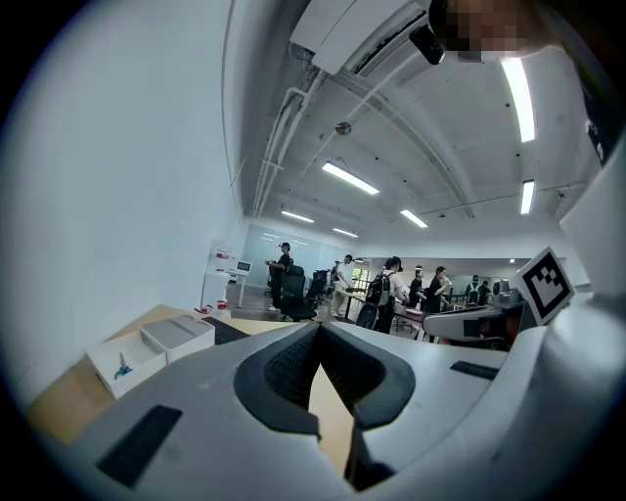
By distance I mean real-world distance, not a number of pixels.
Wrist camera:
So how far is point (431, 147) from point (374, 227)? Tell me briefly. I get 3.99 m.
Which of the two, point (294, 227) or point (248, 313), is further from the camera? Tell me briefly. It's point (294, 227).
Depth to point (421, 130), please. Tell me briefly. Maybe 1.56 m.
